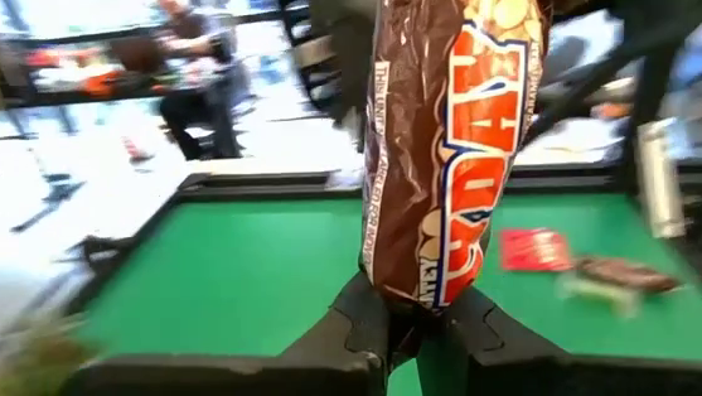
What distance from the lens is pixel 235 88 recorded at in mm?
2179

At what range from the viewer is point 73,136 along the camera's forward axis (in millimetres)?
3347

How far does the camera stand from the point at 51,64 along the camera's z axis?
7.021 ft

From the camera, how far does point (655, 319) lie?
0.406 meters

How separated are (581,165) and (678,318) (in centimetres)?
29.7

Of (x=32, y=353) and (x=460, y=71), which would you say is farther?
(x=32, y=353)

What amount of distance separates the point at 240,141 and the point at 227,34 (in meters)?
0.566

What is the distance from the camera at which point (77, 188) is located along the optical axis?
273.4cm

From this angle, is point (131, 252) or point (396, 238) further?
point (131, 252)

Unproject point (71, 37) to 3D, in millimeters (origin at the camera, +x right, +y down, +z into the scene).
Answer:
(-2163, -1241, 3111)

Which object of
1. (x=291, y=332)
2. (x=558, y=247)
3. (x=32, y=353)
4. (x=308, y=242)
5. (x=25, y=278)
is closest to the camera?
(x=32, y=353)

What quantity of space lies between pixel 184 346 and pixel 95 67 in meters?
2.103

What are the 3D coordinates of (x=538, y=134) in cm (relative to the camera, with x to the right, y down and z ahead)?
(26.7, -9.0, 58.4)

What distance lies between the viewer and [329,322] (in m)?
0.069

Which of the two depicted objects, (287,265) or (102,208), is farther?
(102,208)

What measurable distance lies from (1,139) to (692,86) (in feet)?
15.479

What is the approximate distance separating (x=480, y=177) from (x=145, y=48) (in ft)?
7.167

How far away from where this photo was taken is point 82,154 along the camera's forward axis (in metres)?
3.208

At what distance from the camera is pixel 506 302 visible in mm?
445

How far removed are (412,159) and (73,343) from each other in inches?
14.63

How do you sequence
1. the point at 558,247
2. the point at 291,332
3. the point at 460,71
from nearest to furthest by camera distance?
the point at 460,71 → the point at 291,332 → the point at 558,247

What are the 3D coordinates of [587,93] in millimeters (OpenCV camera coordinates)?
(315, -138, 546)

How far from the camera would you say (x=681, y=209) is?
2.004 ft
